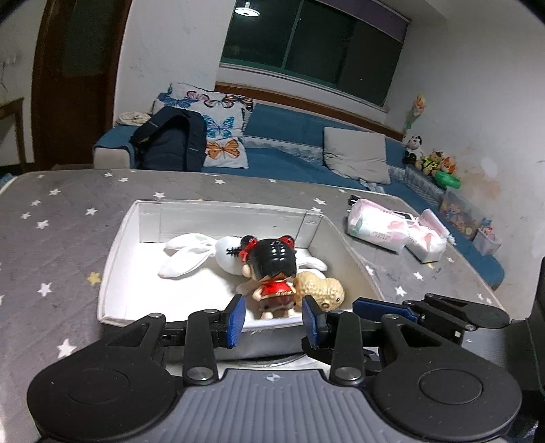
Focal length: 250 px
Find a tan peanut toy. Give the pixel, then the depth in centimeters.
(320, 289), 29.6 cm
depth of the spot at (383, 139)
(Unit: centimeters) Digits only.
196.7
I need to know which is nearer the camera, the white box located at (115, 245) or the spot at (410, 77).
white box located at (115, 245)
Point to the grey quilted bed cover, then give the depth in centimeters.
no grey quilted bed cover in view
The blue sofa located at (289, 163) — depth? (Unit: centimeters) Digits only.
175.0
